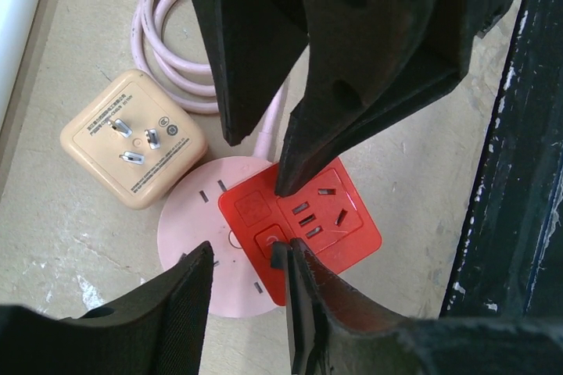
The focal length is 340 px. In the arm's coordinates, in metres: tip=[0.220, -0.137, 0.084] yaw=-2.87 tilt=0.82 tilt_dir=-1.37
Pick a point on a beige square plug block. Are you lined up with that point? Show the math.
Beige square plug block: at (134, 140)
Going straight down, the gripper lands at: (252, 245)
Error right in the picture ≈ -0.059 m
Error up in the picture ≈ 0.049 m
Picture right, in the arm's axes = (cos(yaw), sin(yaw)) = (cos(-2.87), sin(-2.87)) = (-0.963, -0.268)
Picture up, in the arm's axes = (-sin(yaw), cos(yaw)) = (0.268, -0.963)
Move = error right × picture right + error up × picture up = -0.059 × (-0.963, -0.268) + 0.049 × (0.268, -0.963) = (0.070, -0.031) m
New position = tip + move = (0.220, -0.137) + (0.070, -0.031) = (0.290, -0.168) m
Length of the move = √(0.070² + (-0.031)²) = 0.077 m
Lined up (within 0.02 m)? 0.077 ≥ 0.02, so no
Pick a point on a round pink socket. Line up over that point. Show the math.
Round pink socket: at (192, 222)
Going straight down, the gripper lands at: (252, 245)
Error right in the picture ≈ -0.033 m
Error up in the picture ≈ 0.003 m
Picture right, in the arm's axes = (cos(yaw), sin(yaw)) = (cos(-2.87), sin(-2.87)) = (-0.963, -0.268)
Picture up, in the arm's axes = (-sin(yaw), cos(yaw)) = (0.268, -0.963)
Move = error right × picture right + error up × picture up = -0.033 × (-0.963, -0.268) + 0.003 × (0.268, -0.963) = (0.033, 0.006) m
New position = tip + move = (0.220, -0.137) + (0.033, 0.006) = (0.253, -0.131) m
Length of the move = √(0.033² + 0.006²) = 0.034 m
Already lined up (within 0.02 m)? 0.034 ≥ 0.02, so no
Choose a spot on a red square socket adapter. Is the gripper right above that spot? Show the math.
Red square socket adapter: at (321, 215)
Going straight down, the gripper lands at: (252, 245)
Error right in the picture ≈ 0.031 m
Error up in the picture ≈ 0.013 m
Picture right, in the arm's axes = (cos(yaw), sin(yaw)) = (cos(-2.87), sin(-2.87)) = (-0.963, -0.268)
Picture up, in the arm's axes = (-sin(yaw), cos(yaw)) = (0.268, -0.963)
Move = error right × picture right + error up × picture up = 0.031 × (-0.963, -0.268) + 0.013 × (0.268, -0.963) = (-0.026, -0.021) m
New position = tip + move = (0.220, -0.137) + (-0.026, -0.021) = (0.194, -0.158) m
Length of the move = √((-0.026)² + (-0.021)²) = 0.033 m
Lined up (within 0.02 m)? 0.033 ≥ 0.02, so no
